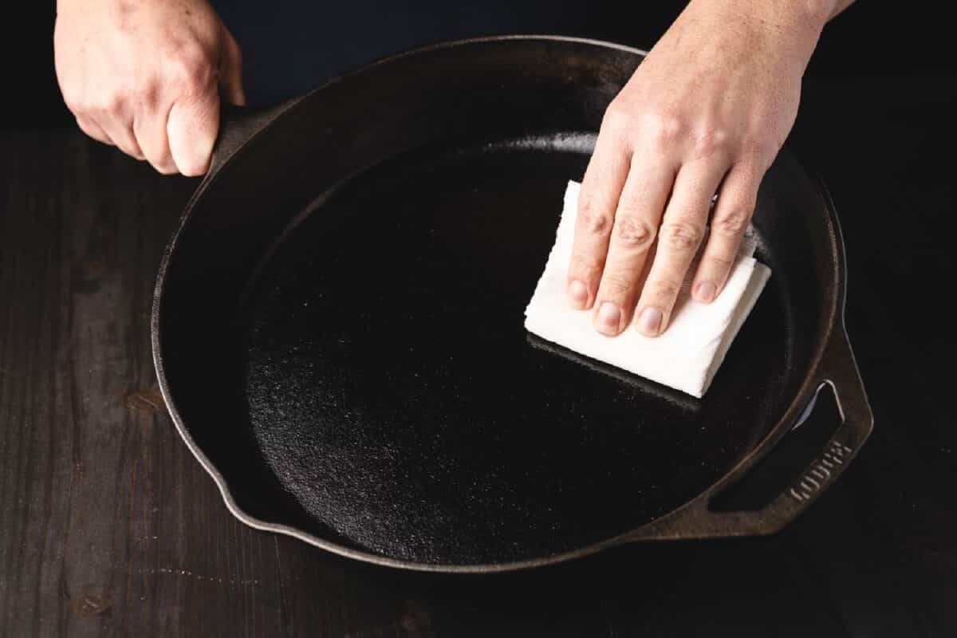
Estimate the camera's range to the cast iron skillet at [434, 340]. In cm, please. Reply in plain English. Its depth is about 78.7 centimeters.
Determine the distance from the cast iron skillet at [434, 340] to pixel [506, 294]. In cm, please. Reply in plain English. approx 4.9 centimeters
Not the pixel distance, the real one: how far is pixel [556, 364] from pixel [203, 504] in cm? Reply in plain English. Around 19.4 centimeters, point to point.
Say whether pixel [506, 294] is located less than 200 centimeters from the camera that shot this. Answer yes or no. yes
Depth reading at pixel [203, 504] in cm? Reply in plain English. Estimated at 75.2 centimeters.
